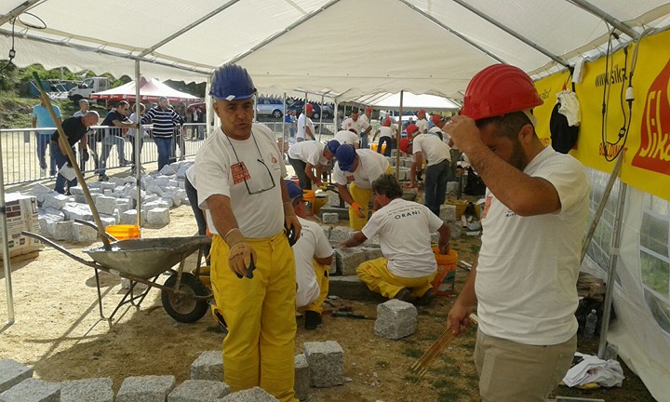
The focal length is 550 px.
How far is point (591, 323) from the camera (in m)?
4.898
